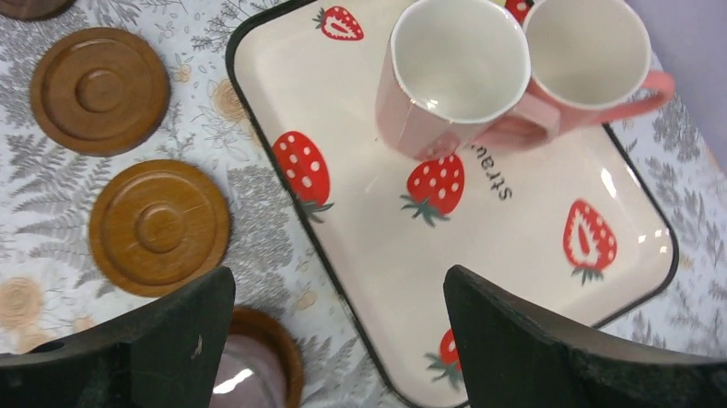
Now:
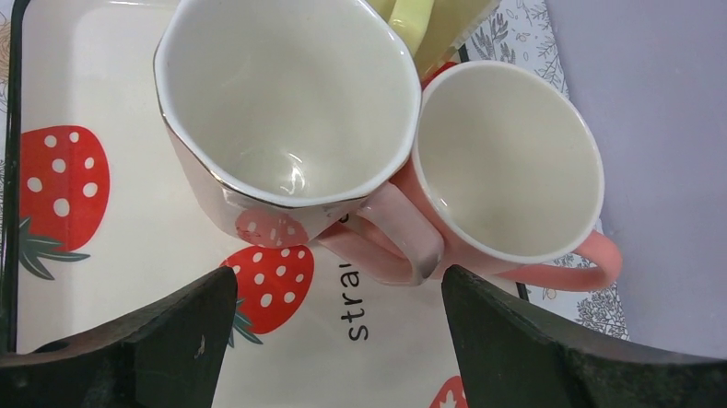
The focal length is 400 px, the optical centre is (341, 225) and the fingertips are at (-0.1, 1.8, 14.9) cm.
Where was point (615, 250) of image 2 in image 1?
[667, 77]
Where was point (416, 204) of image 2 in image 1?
[539, 96]
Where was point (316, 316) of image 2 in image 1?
[475, 192]
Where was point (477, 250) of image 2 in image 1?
[578, 109]
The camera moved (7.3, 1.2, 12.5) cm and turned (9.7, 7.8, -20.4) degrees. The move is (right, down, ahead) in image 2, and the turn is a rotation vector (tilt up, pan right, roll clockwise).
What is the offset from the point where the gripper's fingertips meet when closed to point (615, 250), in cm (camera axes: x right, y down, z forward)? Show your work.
Same point in image 1: (667, 77)
Lens distortion: small, but the shift is too small to rely on once the turn is undone
Depth ~ 16.3 cm
Right of the camera ~ 11.4 cm
Down from the camera ~ 1.0 cm
From the fingertips = (right, down, depth) - fingertips = (11.4, 1.0, 16.3) - (-0.1, 1.8, 14.9) = (11.5, -0.8, 1.4) cm
Between the fingers? no
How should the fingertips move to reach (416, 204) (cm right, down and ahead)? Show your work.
Same point in image 1: (539, 96)
Lens distortion: small
Corrected for the turn = (539, 96) rotated by (-9.7, -7.8, 20.4) degrees = (490, 232)
Parallax in x = 490 - 416 = 74 px
Pixels from centre = 490 - 341 = 149 px
Depth = (focal length * move right - pixels from centre * move ahead) / parallax = (400 * 7.3 - 149 * 12.5) / 74 = (2920 - 1862.5) / 74 = 1057.5 / 74 = 14.3 cm
Right of the camera = (x - centre x) * depth / focal length = (416 - 341) * 14.3 / 400 = 2.7 cm
Down from the camera = (y - centre y) * depth / focal length = (204 - 225) * 14.3 / 400 = -0.8 cm
From the fingertips = (right, down, depth) - fingertips = (2.7, -0.8, 14.3) - (-0.1, 1.8, 14.9) = (2.8, -2.6, -0.6) cm
Between the fingers? no
